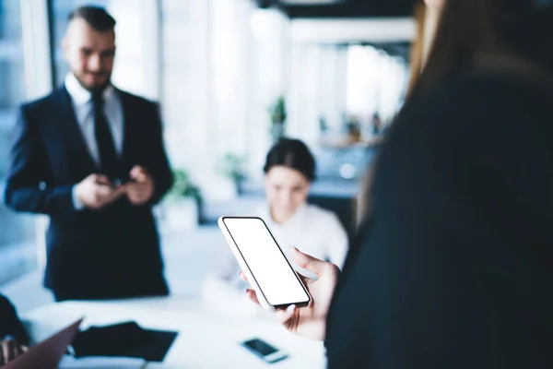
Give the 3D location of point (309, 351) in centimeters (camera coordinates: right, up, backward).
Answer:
(9, -48, -134)

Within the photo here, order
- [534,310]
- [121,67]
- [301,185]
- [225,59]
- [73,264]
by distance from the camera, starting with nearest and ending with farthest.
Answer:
[534,310], [73,264], [301,185], [121,67], [225,59]

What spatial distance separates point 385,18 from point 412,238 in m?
12.0

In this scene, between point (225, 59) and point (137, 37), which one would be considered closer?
point (137, 37)

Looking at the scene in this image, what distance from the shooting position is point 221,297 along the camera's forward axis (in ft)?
5.49

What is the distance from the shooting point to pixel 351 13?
37.1 ft

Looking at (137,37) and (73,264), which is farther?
(137,37)

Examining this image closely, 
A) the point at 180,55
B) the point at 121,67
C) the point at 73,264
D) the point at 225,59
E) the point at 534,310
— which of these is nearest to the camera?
the point at 534,310

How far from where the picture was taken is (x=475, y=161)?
393 millimetres

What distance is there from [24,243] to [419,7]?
6.47m

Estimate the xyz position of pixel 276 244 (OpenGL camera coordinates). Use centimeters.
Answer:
(0, -13, -104)

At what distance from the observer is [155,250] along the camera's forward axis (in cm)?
200

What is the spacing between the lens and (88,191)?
166 cm

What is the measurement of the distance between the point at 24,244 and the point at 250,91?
4.98 m

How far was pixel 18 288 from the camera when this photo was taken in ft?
11.1

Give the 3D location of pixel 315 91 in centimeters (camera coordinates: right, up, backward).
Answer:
(115, 273, -1366)

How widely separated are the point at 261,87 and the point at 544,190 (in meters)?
9.08

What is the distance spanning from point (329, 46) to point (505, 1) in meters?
13.7

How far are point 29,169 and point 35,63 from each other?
71.3 inches

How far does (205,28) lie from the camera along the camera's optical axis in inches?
250

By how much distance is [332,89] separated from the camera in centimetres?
1569

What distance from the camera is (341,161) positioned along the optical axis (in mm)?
10398

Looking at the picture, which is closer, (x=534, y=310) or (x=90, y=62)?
(x=534, y=310)
